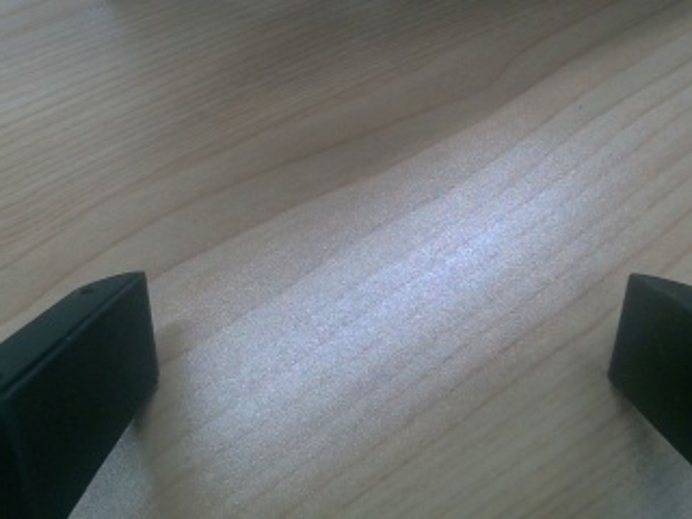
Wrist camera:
Judge whether the surface at (154, 277) lies more than 0.3 m away from the camera.
No
Measure how far the surface at (158, 314) and the surface at (396, 120) are from each other. Round it.
I get 0.10 m.
Given 0.1 m, is the surface at (630, 50) nearer the camera than that?
No
I want to know how far the surface at (351, 65) is from the camera. Round it.
Depth: 0.18 m.
